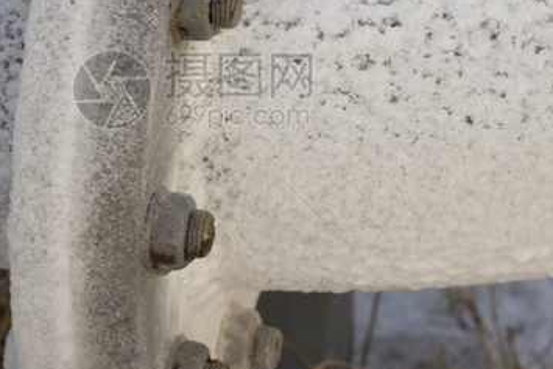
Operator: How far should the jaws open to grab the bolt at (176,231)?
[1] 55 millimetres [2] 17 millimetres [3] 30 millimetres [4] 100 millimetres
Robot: 3
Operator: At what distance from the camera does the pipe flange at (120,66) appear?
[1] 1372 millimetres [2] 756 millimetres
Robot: 2
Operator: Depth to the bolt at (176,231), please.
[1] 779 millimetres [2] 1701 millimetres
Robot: 1
